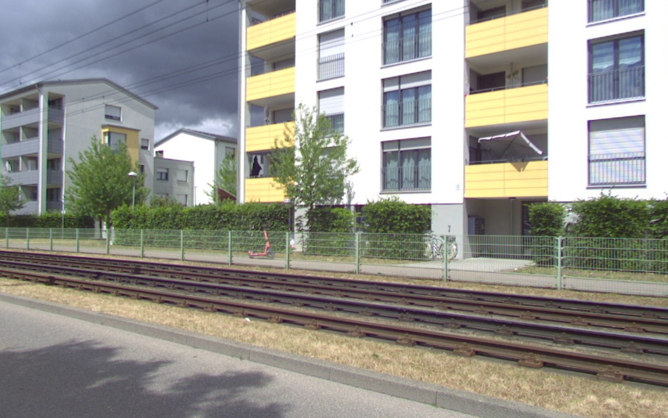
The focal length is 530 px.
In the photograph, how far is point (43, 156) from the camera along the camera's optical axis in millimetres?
44104

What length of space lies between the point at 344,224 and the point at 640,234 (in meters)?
9.65

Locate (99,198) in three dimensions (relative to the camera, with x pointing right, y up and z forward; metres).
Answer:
(-14.08, 0.58, 30.20)

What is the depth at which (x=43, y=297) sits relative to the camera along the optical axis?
10.3m

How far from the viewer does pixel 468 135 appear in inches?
860

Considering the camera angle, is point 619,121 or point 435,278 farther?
point 619,121

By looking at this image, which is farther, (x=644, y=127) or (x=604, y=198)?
(x=644, y=127)

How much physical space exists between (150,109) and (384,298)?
161 feet

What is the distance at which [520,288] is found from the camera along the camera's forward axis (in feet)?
39.6

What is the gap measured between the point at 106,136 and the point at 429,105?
37059mm

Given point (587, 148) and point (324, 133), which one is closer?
point (587, 148)

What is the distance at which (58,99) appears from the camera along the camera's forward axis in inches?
1782

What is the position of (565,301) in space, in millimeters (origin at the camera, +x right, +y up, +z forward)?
(4585, -1799, 11100)

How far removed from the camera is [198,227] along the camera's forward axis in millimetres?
25757

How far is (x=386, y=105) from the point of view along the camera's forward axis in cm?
2385

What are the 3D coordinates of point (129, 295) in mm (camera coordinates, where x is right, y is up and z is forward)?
(-4276, -1763, 10575)

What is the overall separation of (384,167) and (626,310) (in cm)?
1467

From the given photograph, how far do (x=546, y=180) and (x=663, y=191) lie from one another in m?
3.43

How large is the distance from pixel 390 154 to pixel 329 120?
379 centimetres

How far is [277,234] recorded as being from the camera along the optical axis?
74.8ft

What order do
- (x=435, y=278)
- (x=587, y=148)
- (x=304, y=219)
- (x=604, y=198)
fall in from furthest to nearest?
(x=304, y=219) → (x=587, y=148) → (x=604, y=198) → (x=435, y=278)

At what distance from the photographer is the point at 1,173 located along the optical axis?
4882 cm

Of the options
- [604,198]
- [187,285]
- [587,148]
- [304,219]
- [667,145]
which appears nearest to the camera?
[187,285]
